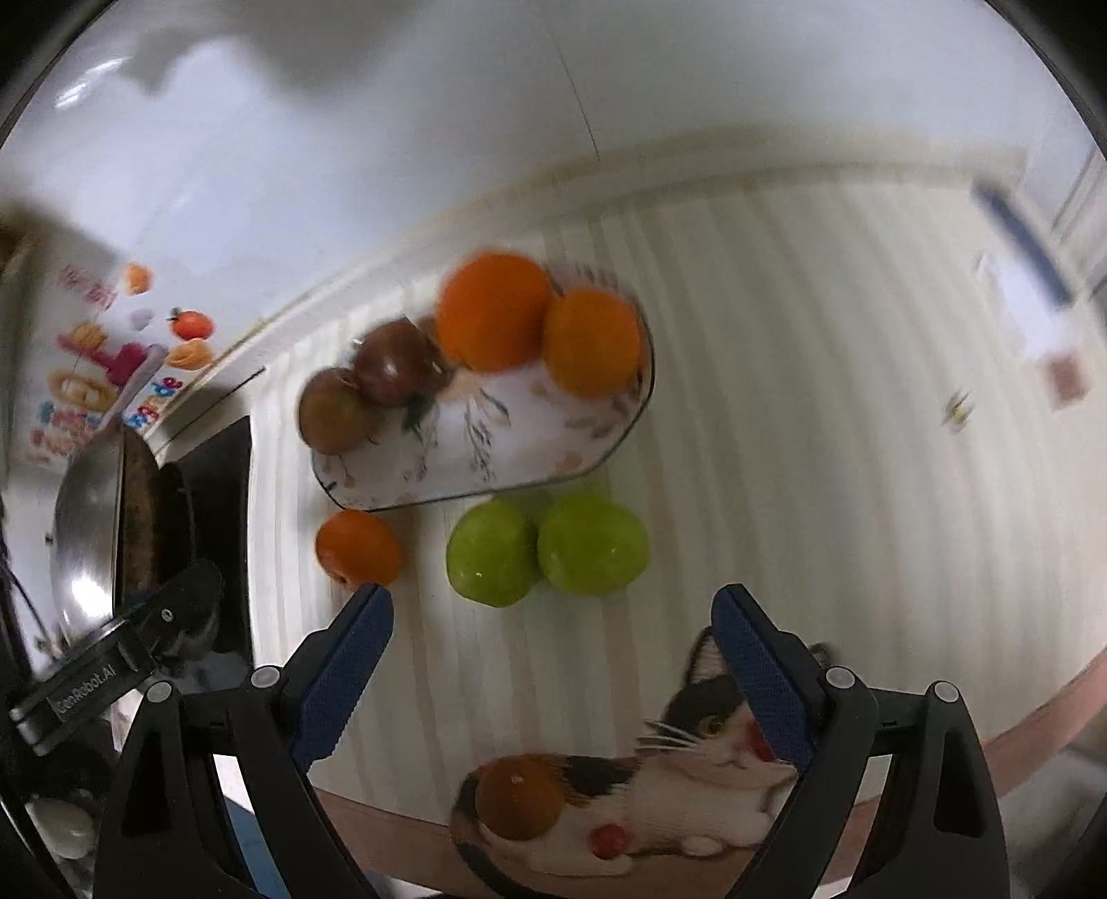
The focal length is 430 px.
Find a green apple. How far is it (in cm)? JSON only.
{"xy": [593, 548], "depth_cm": 20.3}
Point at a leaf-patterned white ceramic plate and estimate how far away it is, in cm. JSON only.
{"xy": [509, 429], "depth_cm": 27.1}
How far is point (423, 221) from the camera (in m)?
0.29
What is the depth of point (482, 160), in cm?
24.7
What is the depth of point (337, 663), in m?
0.08
